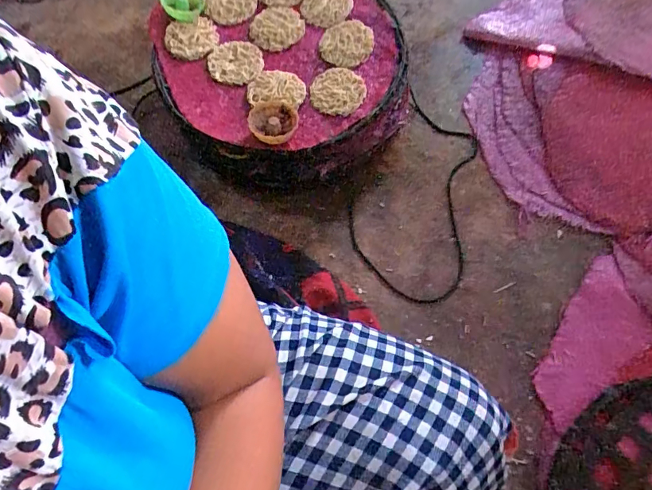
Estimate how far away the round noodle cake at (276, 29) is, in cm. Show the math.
Edge pixels: (248, 30), (305, 30)
Actual span ≈ 8.1 cm
Span in the image = 305 - 248 = 57 px
Focal length ≈ 450 px
Depth = focal length · actual span / span in the image = 450 · 8.1 / 57 = 63.9 cm
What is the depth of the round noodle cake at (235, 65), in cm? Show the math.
Edge pixels: (206, 64), (264, 64)
Actual span ≈ 8.1 cm
Span in the image = 264 - 206 = 58 px
Depth = focal length · actual span / span in the image = 450 · 8.1 / 58 = 62.8 cm
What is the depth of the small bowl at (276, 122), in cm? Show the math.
Edge pixels: (247, 119), (298, 119)
Actual span ≈ 6.5 cm
Span in the image = 298 - 247 = 51 px
Depth = focal length · actual span / span in the image = 450 · 6.5 / 51 = 57.4 cm
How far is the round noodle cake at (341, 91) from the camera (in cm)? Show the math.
Edge pixels: (309, 91), (367, 91)
Actual span ≈ 7.7 cm
Span in the image = 367 - 309 = 58 px
Depth = focal length · actual span / span in the image = 450 · 7.7 / 58 = 59.7 cm
